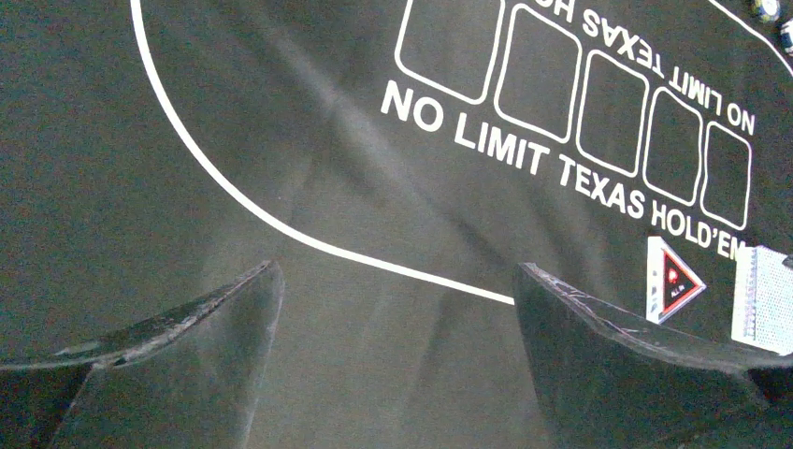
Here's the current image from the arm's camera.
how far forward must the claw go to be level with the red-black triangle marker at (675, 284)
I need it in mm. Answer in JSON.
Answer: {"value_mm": 91}
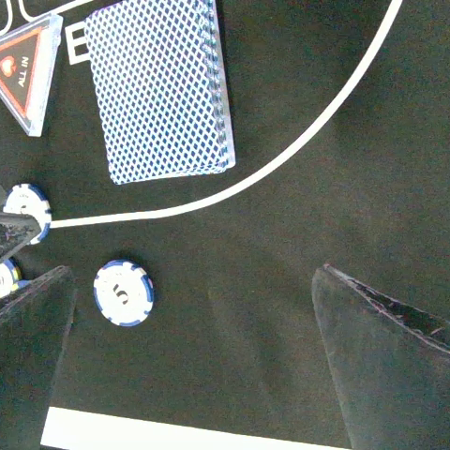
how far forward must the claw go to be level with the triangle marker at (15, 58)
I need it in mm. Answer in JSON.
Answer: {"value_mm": 151}
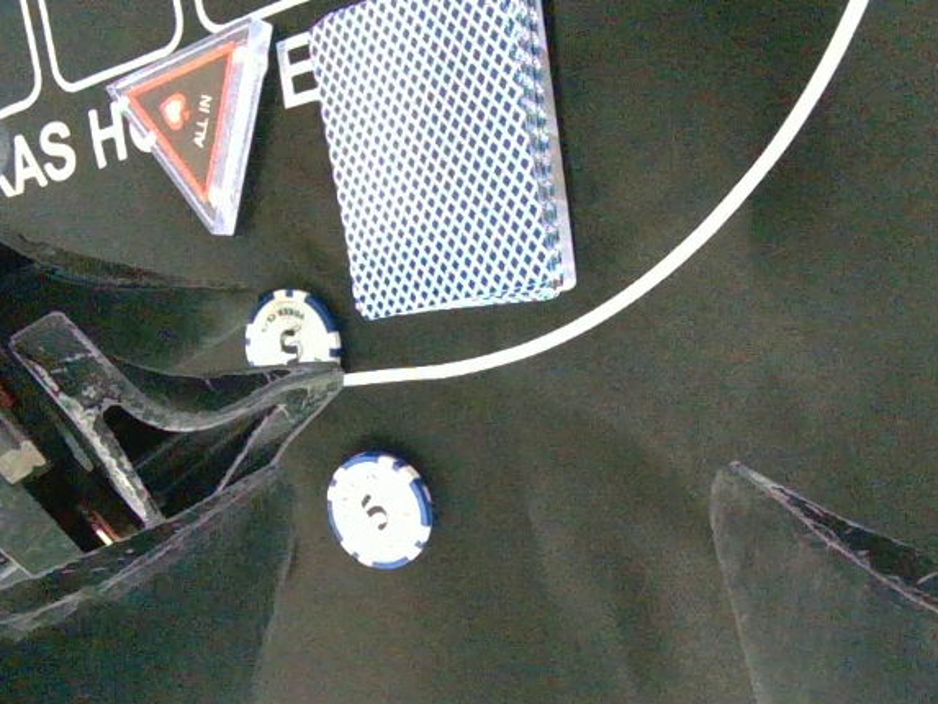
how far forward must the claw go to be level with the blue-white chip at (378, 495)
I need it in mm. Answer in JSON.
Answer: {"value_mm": 44}
